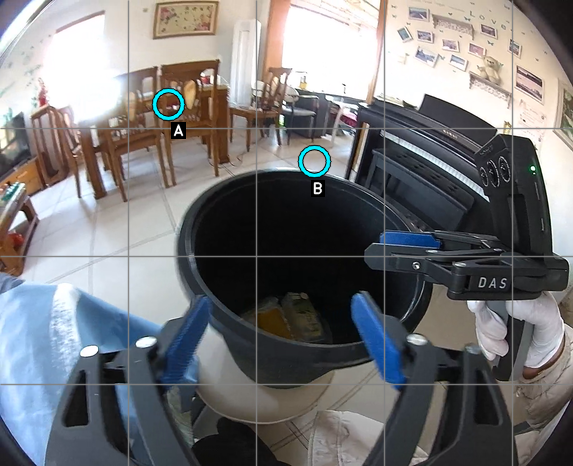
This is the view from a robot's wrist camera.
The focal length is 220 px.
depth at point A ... 135 cm
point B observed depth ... 240 cm
